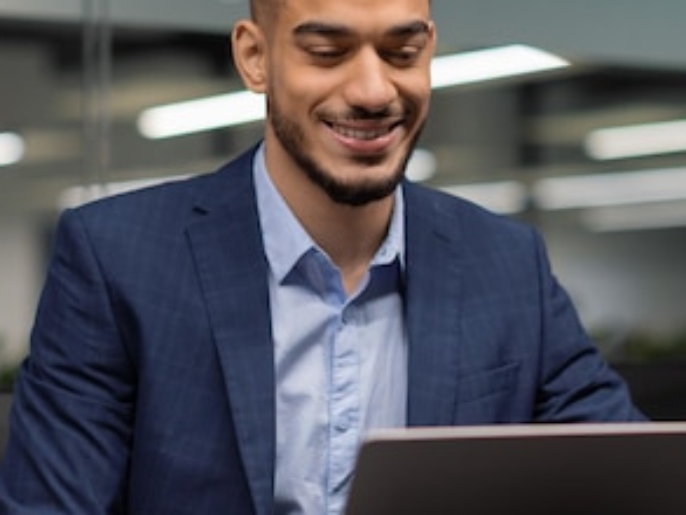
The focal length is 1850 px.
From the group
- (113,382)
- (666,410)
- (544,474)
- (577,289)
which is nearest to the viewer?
(544,474)

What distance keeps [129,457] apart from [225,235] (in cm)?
30

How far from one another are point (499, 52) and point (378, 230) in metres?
2.93

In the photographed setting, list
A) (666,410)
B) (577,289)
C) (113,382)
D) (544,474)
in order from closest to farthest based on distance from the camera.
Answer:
(544,474), (113,382), (666,410), (577,289)

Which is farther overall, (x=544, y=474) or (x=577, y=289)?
(x=577, y=289)

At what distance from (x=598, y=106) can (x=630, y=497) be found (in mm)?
3976

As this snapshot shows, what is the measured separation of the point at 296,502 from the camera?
2235 mm

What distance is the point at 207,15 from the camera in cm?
473

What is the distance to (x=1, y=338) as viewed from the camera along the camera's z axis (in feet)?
14.8

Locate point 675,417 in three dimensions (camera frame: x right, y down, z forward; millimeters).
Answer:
(503, 243, 2796)

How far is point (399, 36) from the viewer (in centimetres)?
216

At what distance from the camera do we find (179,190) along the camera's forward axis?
2363 millimetres

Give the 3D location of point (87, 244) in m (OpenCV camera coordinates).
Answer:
(-0.31, -0.02, 2.25)

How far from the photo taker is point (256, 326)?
2214 mm

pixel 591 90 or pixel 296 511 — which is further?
pixel 591 90

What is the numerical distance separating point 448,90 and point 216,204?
9.37ft

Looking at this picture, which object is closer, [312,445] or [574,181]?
[312,445]

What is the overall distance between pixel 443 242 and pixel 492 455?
3.31 feet

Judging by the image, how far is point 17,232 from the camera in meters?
4.58

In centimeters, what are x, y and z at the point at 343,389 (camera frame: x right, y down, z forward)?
(0, 16, 229)

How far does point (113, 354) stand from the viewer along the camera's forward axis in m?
2.19

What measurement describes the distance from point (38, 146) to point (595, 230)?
1705 mm

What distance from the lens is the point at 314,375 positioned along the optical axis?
7.53 feet
